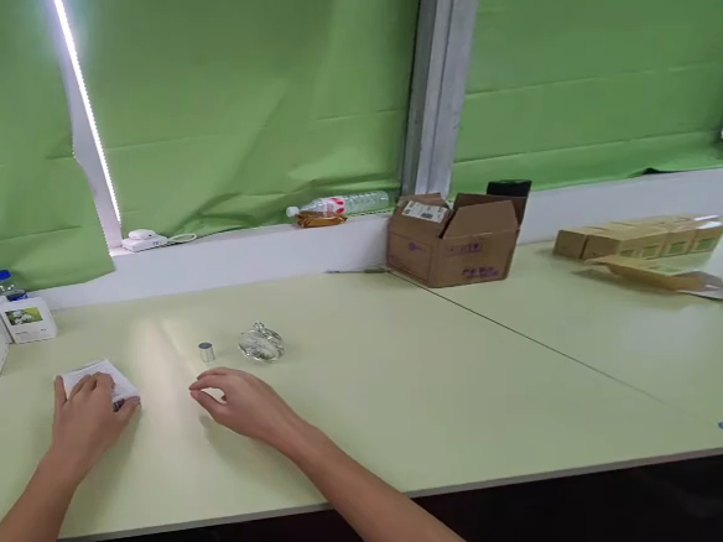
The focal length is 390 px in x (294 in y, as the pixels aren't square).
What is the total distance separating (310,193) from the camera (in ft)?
3.04

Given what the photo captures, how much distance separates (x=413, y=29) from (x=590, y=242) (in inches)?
25.32

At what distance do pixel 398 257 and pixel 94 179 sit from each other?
66.5 centimetres

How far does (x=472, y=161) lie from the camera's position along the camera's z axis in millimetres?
1064

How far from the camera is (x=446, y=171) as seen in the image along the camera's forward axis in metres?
1.03

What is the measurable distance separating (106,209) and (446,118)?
72.9cm

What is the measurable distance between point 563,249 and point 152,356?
2.910 feet

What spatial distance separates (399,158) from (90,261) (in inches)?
29.24

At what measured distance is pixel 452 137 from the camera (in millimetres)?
993

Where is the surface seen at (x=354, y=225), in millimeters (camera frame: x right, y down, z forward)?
(-17, -127, 911)

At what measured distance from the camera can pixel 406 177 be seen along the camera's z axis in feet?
3.39

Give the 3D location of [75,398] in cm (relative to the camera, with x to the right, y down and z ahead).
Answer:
(-30.7, 20.4, 36.6)

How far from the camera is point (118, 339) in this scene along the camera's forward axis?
588 millimetres

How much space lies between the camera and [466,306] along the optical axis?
0.86 metres

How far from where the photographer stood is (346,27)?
30.64 inches

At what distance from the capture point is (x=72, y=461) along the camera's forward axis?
302mm

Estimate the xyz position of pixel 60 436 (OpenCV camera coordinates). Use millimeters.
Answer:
(-289, 235, 320)

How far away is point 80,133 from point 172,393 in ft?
2.13
